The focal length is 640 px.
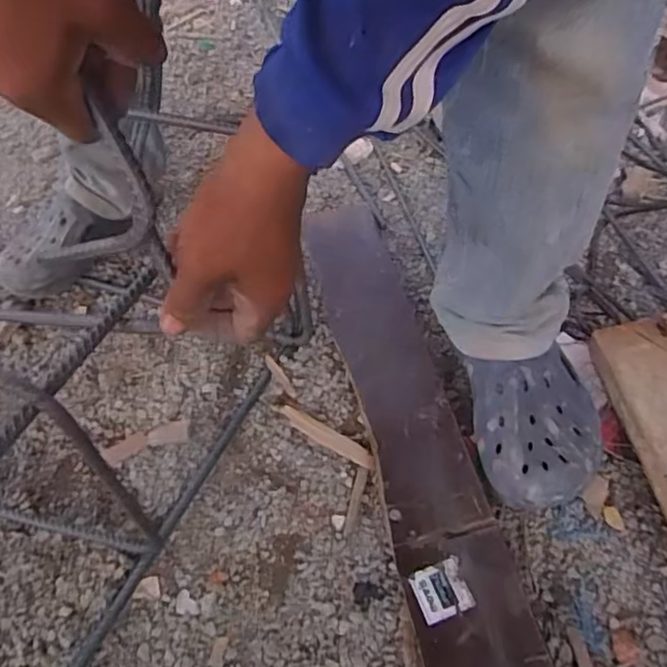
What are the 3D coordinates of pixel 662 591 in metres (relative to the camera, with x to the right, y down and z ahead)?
(0.262, 0.205, 0.505)

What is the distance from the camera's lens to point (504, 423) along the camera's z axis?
22.18 inches

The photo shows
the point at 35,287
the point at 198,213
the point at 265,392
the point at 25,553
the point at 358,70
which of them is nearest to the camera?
the point at 358,70

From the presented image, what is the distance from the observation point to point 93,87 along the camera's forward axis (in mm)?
311

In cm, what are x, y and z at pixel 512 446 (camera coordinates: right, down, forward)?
(15.5, 9.8, 55.0)

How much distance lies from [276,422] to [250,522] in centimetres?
10.7

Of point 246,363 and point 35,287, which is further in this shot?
point 35,287

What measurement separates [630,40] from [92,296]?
665 mm

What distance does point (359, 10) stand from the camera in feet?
0.897

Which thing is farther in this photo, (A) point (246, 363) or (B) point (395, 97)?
(A) point (246, 363)

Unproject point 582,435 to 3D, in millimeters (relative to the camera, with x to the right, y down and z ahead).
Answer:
(216, 88, 552)

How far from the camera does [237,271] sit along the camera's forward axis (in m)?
0.342

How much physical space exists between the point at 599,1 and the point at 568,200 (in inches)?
5.60

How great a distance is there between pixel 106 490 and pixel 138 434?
6.8 cm

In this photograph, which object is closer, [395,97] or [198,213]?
[395,97]

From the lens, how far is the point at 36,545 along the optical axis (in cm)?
58.7

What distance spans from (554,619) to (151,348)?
50.5cm

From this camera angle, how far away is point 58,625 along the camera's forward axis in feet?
1.759

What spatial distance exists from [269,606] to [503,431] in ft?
0.821

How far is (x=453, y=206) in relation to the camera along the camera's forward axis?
0.556 metres

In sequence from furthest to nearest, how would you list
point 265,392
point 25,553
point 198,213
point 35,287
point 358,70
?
point 35,287 → point 265,392 → point 25,553 → point 198,213 → point 358,70

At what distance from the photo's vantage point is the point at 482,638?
47.2 cm

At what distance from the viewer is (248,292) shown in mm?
351
